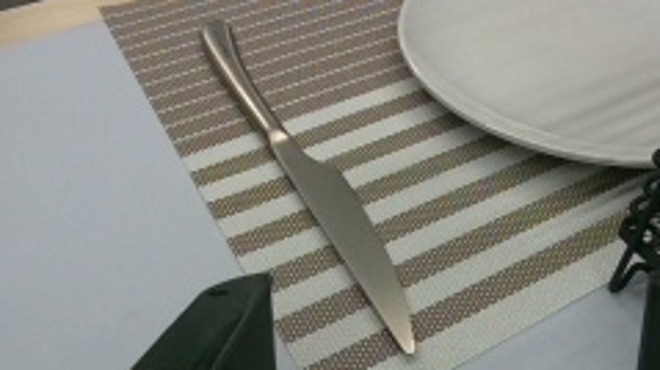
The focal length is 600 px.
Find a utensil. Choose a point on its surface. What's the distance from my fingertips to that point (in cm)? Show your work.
Where the fingertips would meet: pixel (460, 314), depth ≈ 11.4 cm
Utensil: pixel (332, 200), depth ≈ 24.8 cm
Forward = object depth − fingertip depth = 24.8 − 11.4 = 13.4 cm
Right of the fingertips ≈ -4.1 cm
Down from the fingertips ≈ -3.9 cm
Total distance = √(forward² + right² + down²) = √(13.4² + (-4.1)² + (-3.9)²) = 14.5 cm
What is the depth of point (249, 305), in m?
0.086
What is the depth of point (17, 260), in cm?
23.2
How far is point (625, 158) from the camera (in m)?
0.244
